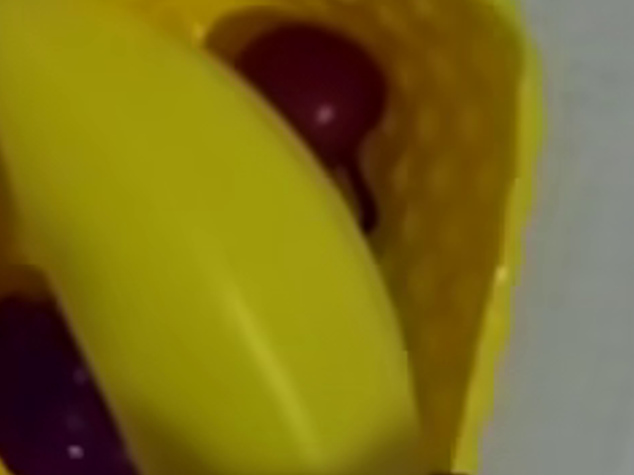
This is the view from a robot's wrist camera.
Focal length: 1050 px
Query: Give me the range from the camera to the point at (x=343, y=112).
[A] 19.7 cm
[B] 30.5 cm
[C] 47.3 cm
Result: [B] 30.5 cm
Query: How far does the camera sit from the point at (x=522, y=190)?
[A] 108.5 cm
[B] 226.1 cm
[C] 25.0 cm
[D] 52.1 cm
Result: [C] 25.0 cm
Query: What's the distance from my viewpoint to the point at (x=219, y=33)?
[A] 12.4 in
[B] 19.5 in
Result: [A] 12.4 in
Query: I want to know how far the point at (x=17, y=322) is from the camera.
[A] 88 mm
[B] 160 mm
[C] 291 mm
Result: [C] 291 mm
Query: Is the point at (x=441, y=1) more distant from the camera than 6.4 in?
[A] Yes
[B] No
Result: [A] Yes
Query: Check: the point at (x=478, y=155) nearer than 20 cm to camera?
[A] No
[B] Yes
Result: [A] No
